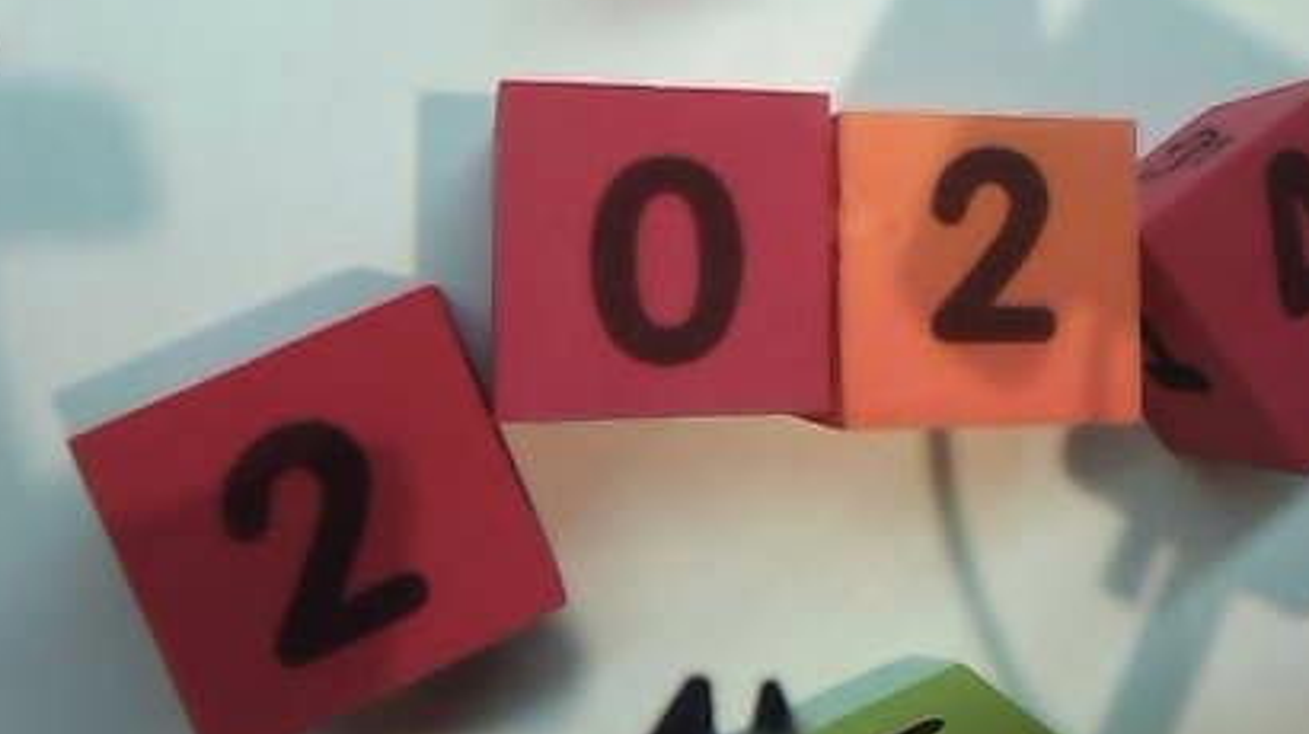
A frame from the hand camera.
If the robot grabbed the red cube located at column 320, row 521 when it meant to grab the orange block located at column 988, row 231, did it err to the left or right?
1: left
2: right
1
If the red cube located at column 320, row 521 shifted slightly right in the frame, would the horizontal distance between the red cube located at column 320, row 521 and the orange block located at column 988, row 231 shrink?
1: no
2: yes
2
